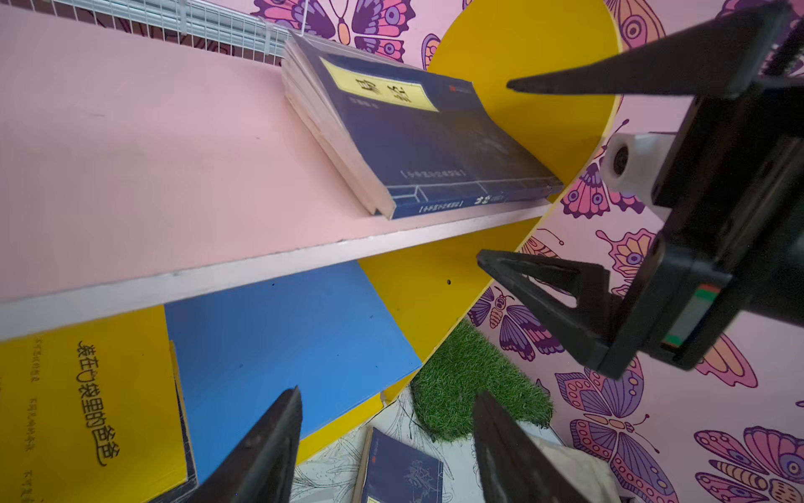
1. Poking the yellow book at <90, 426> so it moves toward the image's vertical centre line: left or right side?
Left.
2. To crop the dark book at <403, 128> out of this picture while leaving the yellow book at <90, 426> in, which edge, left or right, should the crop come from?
Right.
